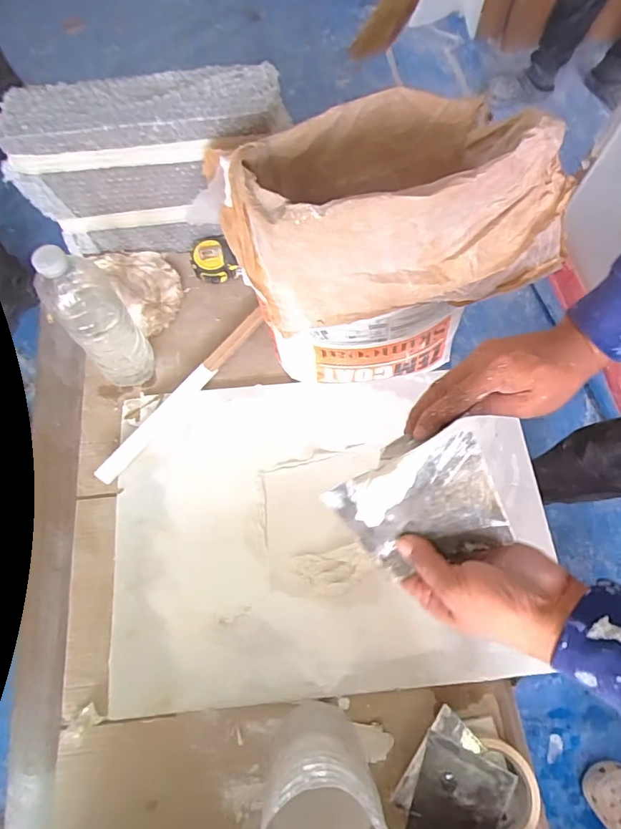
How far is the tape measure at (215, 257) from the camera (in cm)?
75.4
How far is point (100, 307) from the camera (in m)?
0.56
